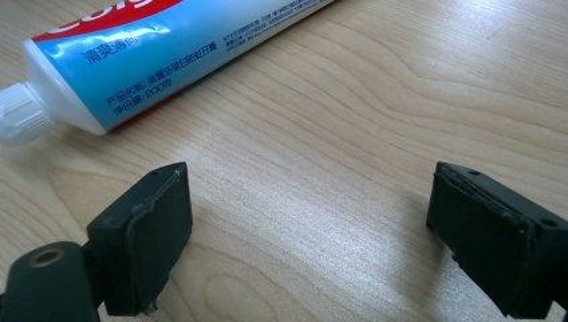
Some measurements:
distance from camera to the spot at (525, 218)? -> Looks like 5.7 cm.
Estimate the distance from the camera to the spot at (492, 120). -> About 12.3 cm from the camera.
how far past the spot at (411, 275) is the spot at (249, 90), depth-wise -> It's 3.6 cm deeper.
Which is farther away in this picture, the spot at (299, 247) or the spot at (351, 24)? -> The spot at (351, 24) sits farther back.
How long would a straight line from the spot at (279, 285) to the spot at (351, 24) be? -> They're about 13.0 cm apart.
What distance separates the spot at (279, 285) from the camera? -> Its depth is about 9.4 cm.
